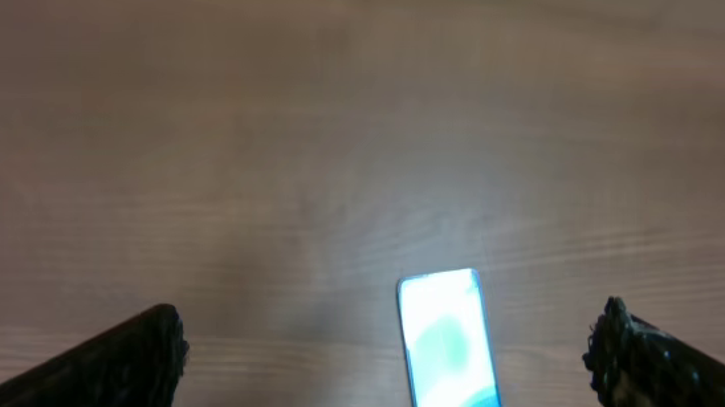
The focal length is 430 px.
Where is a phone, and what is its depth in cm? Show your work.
Position in the image: (440, 296)
Opposite edges: (406, 353), (488, 340)
Size in the image = sqrt((488 - 406)**2 + (353 - 340)**2) = 83 px
Physical size ~ 7.5 cm
Depth = focal length * physical size / size in the image = 430 * 7.5 / 83 = 38.9 cm
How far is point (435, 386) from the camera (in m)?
0.368
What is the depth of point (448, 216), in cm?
42.6
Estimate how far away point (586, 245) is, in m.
0.438
